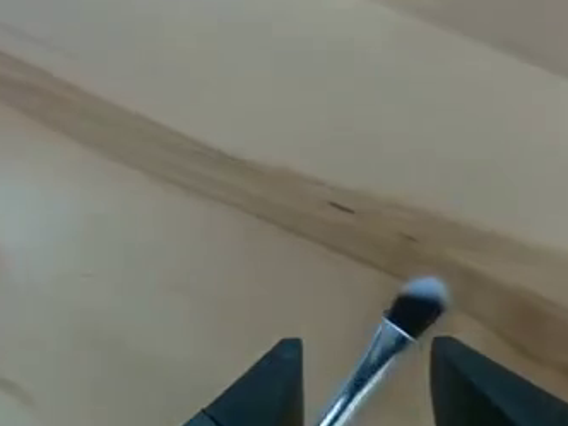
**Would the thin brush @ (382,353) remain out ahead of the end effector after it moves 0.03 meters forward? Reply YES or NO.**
NO

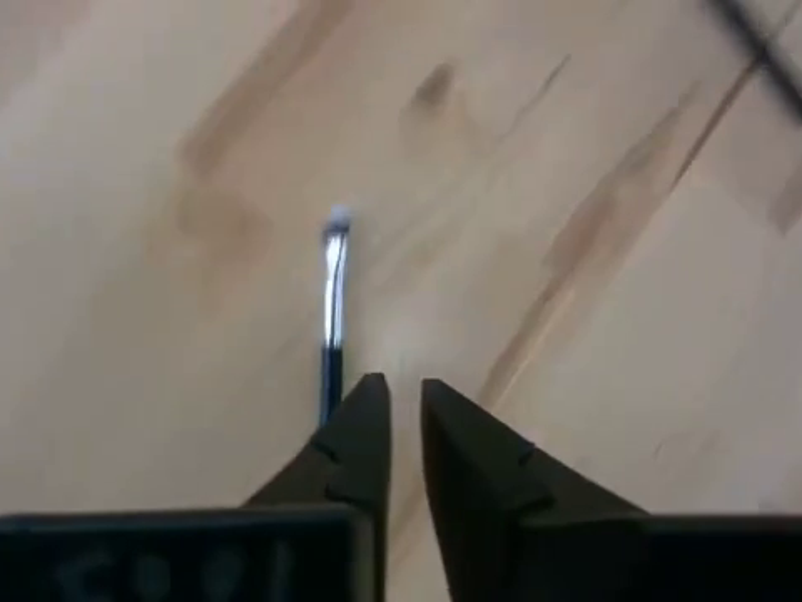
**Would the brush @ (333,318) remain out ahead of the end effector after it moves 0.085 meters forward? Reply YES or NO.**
NO

